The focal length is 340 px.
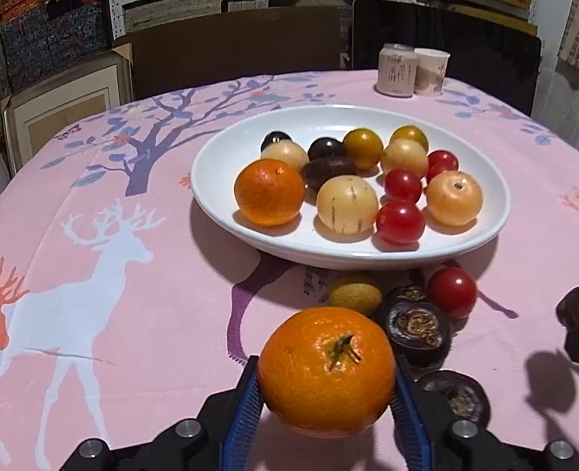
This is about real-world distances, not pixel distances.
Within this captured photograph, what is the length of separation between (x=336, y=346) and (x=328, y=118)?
314mm

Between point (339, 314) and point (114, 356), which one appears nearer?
point (339, 314)

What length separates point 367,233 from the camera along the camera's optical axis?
0.226 m

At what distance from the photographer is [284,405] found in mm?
90

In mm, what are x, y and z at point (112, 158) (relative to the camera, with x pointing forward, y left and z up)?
(373, 221, 101)

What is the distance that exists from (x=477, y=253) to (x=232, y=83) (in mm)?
540

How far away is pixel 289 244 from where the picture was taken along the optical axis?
17.4 cm

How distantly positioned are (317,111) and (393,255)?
9.72 inches

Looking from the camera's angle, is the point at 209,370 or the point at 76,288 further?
the point at 76,288

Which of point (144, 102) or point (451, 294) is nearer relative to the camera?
point (451, 294)

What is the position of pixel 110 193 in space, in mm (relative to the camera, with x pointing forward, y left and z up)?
(307, 182, 48)

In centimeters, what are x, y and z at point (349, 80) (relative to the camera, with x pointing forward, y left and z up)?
(58.9, -10.5, 29.9)

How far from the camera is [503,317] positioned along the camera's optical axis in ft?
0.574

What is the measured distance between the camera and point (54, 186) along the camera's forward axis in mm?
334

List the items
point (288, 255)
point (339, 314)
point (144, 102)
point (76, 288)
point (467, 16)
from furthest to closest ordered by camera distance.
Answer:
1. point (467, 16)
2. point (144, 102)
3. point (76, 288)
4. point (288, 255)
5. point (339, 314)

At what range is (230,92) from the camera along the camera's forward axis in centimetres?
55.0

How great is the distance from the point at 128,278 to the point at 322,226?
0.465 feet

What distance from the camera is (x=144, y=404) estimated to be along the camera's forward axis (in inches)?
5.68

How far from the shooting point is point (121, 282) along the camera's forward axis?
0.212 metres

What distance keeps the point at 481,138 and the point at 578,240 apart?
0.706ft

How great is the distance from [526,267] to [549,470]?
20.4cm

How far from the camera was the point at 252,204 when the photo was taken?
0.701 ft

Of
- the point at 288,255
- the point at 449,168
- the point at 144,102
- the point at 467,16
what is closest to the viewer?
the point at 288,255
